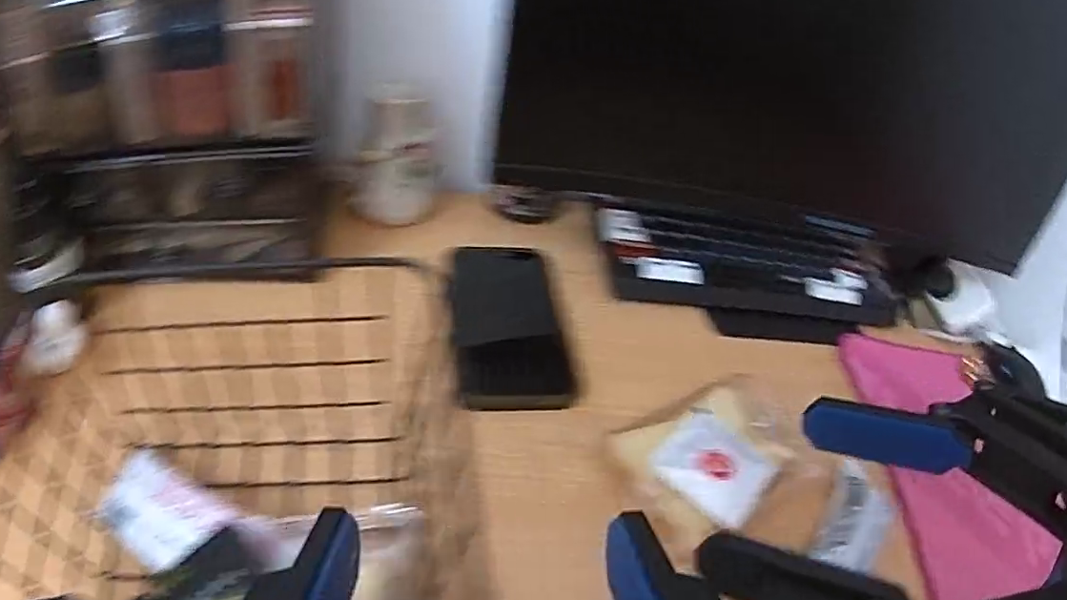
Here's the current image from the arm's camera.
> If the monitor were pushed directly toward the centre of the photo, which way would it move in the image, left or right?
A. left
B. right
A
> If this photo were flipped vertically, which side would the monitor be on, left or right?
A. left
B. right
B
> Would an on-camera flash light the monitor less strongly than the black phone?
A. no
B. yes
A
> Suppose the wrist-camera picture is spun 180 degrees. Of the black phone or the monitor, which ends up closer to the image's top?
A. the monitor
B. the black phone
B
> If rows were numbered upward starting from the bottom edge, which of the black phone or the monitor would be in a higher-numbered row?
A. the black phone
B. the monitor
B
